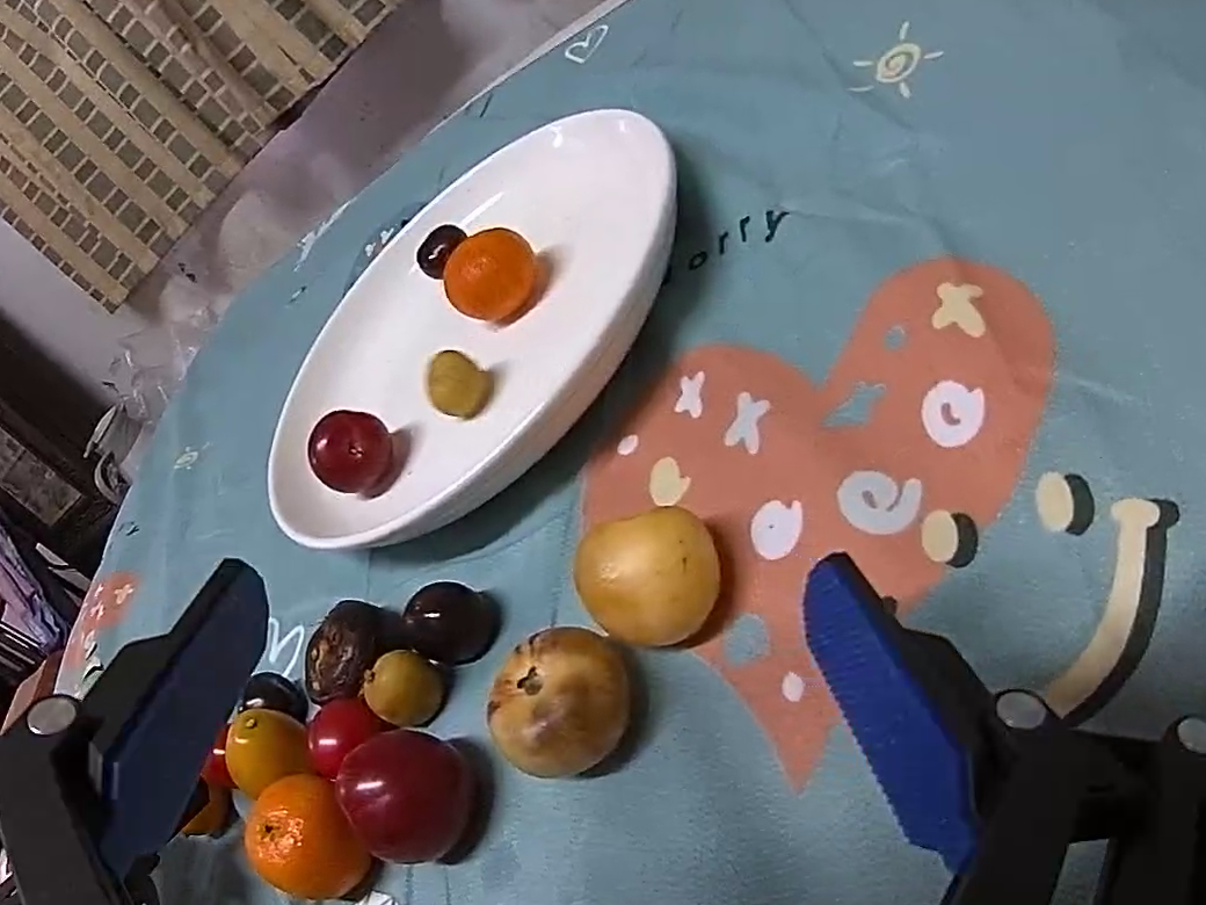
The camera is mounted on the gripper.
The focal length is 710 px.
1. Would a robot that picked up the white oval plate at <591, 189> and carried it to the yellow pear-like fruit at <649, 572> need to move it farther from the camera or closer to the camera?
Closer
2. In the frame, which way do you look from the yellow pear-like fruit at <649, 572> to find the white oval plate at <591, 189>: down or up?
Up
3. Based on the photo, is the yellow pear-like fruit at <649, 572> narrow enough to grip with fingers that open to 3 inches? Answer yes or no.
Yes
